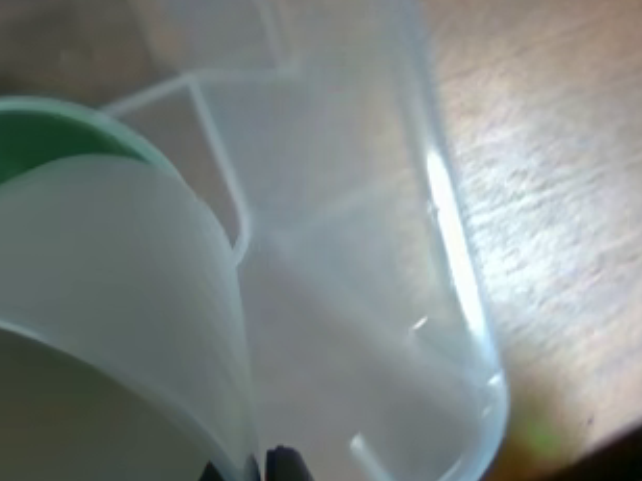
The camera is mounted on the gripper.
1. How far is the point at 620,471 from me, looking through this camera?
about 402 millimetres
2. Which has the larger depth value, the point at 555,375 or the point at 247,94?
the point at 555,375
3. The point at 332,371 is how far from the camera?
about 301 millimetres
